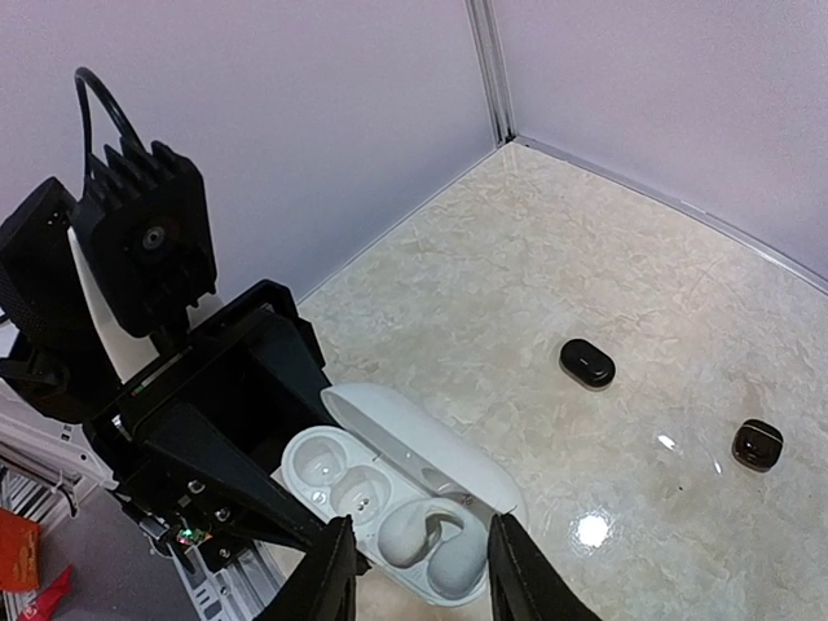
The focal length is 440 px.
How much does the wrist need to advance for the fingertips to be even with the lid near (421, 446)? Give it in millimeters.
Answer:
approximately 17mm
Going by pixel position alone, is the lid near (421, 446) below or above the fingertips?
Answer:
above
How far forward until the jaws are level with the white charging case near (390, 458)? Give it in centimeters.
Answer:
approximately 2.5cm
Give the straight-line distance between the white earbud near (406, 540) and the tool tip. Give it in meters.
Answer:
approximately 0.008m
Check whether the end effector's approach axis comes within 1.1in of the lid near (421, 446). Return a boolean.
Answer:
true
